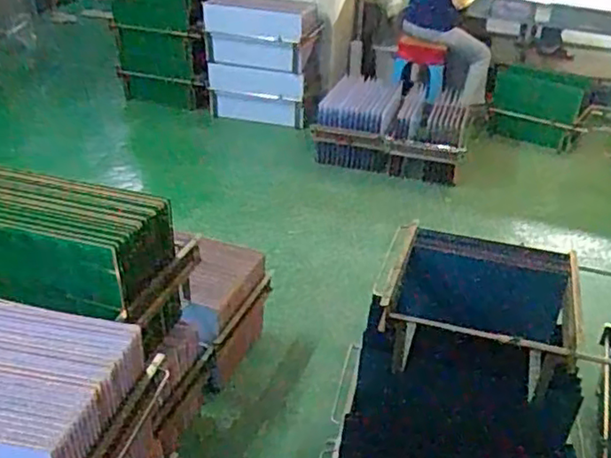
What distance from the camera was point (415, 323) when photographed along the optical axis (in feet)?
5.389

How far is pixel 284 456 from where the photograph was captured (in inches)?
75.15

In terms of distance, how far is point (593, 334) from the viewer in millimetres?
2281

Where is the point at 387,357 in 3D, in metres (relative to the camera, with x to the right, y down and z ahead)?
(0.229, 0.353, 1.743)

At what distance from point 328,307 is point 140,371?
1.476 metres

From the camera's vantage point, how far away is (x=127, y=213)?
1729 mm

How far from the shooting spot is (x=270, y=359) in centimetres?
250.0

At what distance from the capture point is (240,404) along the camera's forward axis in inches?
88.54

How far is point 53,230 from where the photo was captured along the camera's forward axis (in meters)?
1.706

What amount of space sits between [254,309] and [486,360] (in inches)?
36.68

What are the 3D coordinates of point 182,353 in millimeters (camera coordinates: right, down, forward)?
(-354, 371, 1910)

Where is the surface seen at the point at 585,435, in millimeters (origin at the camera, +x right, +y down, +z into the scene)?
(796, 585, 1755)

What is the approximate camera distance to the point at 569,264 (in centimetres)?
167.2

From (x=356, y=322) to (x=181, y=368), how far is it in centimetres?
92.9

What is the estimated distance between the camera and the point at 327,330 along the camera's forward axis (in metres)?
2.613
